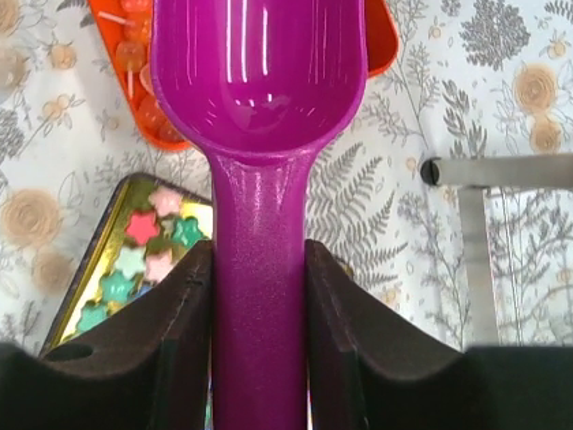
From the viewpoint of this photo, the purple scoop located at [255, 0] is 6.4 inches away.
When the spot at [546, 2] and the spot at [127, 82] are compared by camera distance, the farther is the spot at [546, 2].
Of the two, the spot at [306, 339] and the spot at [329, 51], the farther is the spot at [329, 51].
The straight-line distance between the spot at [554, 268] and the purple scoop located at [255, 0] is 15.8 inches.
